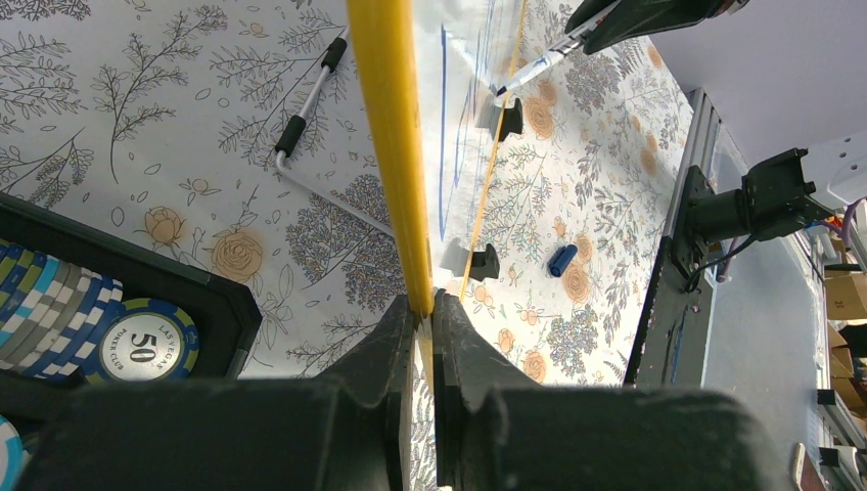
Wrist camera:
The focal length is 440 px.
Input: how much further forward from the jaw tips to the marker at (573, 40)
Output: About 16.9cm.
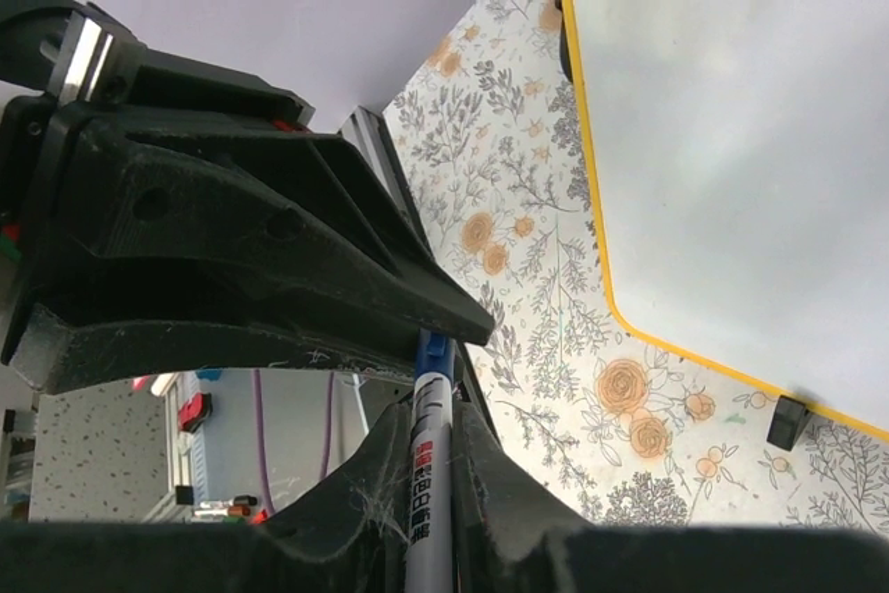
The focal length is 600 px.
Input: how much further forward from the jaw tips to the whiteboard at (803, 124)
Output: About 13.9cm.
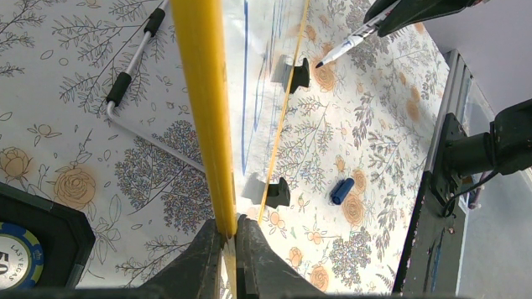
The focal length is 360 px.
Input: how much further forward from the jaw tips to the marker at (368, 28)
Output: About 20.4cm.
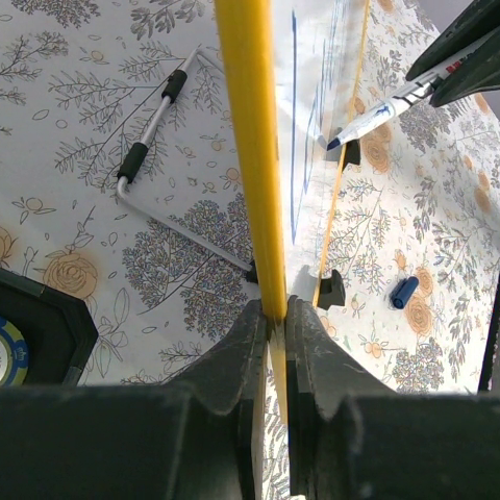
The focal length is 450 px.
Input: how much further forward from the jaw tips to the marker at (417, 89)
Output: About 10.6cm.
